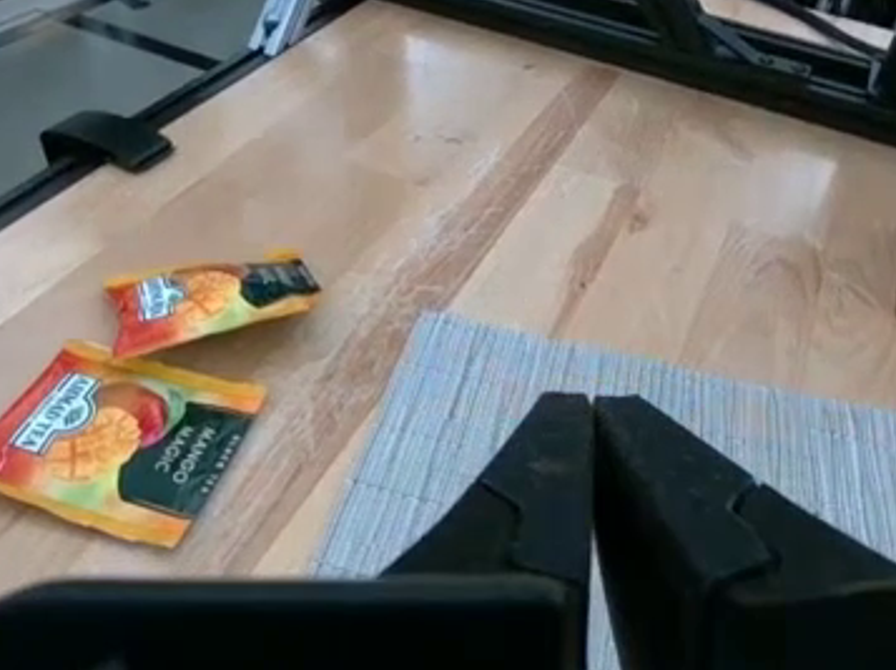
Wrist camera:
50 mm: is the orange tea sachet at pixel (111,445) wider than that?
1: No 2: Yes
2: Yes
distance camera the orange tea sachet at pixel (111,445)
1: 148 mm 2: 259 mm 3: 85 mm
2: 259 mm
